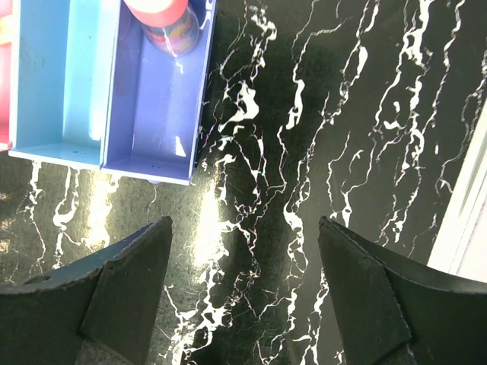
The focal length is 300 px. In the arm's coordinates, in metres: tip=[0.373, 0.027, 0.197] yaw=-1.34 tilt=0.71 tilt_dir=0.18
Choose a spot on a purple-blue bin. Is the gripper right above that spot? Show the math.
Purple-blue bin: at (157, 90)
Spot straight below the gripper: (238, 177)
Gap right in the picture ≈ -0.081 m
Gap up in the picture ≈ 0.092 m
Picture right, in the arm's axes = (cos(yaw), sin(yaw)) = (cos(-1.34), sin(-1.34)) = (0.229, -0.973)
Picture up, in the arm's axes = (-sin(yaw), cos(yaw)) = (0.973, 0.229)
Move = gap right · picture right + gap up · picture up = -0.081 · (0.229, -0.973) + 0.092 · (0.973, 0.229) = (0.071, 0.100) m
Target = tip + move = (0.373, 0.027) + (0.071, 0.100) = (0.444, 0.127) m
Length of the move = √(0.071² + 0.100²) = 0.123 m
Lined up (within 0.02 m)? 0.123 ≥ 0.02, so no
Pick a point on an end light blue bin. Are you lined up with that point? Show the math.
End light blue bin: at (66, 46)
Spot straight below the gripper: (238, 177)
Gap right in the picture ≈ -0.168 m
Gap up in the picture ≈ 0.135 m
Picture right, in the arm's axes = (cos(yaw), sin(yaw)) = (cos(-1.34), sin(-1.34)) = (0.229, -0.973)
Picture up, in the arm's axes = (-sin(yaw), cos(yaw)) = (0.973, 0.229)
Move = gap right · picture right + gap up · picture up = -0.168 · (0.229, -0.973) + 0.135 · (0.973, 0.229) = (0.093, 0.194) m
Target = tip + move = (0.373, 0.027) + (0.093, 0.194) = (0.466, 0.221) m
Length of the move = √(0.093² + 0.194²) = 0.215 m
Lined up (within 0.02 m)? 0.215 ≥ 0.02, so no
